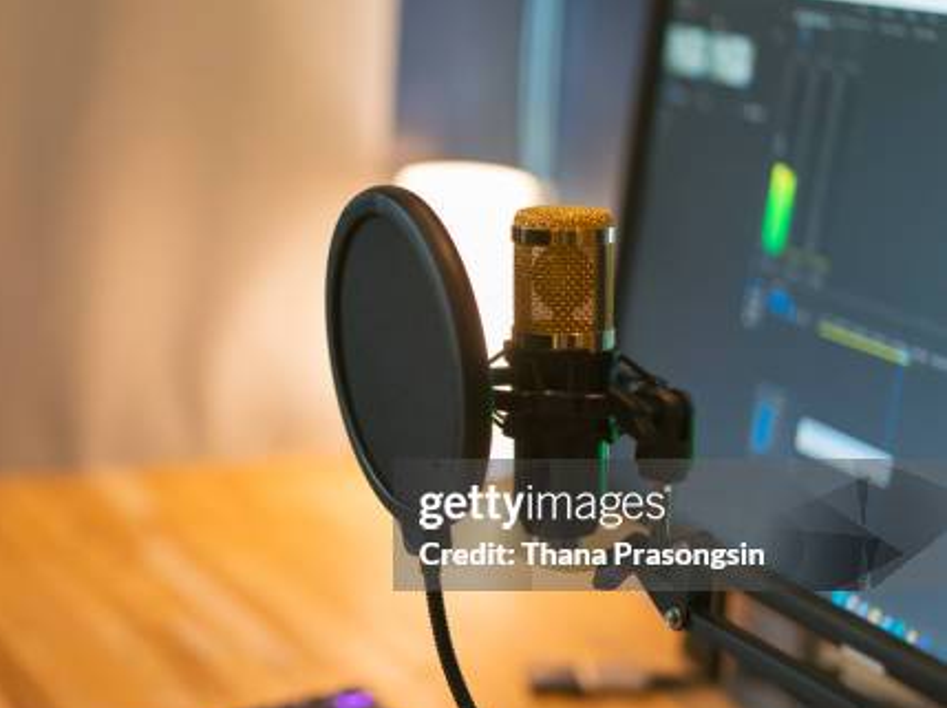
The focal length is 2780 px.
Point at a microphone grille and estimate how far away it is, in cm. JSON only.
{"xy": [564, 276], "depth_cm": 122.5}
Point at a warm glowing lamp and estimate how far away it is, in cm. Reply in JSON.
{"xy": [480, 232], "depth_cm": 218.2}
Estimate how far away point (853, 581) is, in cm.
144.9
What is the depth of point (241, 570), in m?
1.998
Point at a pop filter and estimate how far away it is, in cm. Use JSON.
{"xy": [407, 351], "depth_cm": 122.3}
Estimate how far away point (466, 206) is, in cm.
219.6
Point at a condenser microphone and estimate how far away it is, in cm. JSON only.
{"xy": [559, 356], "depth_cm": 123.4}
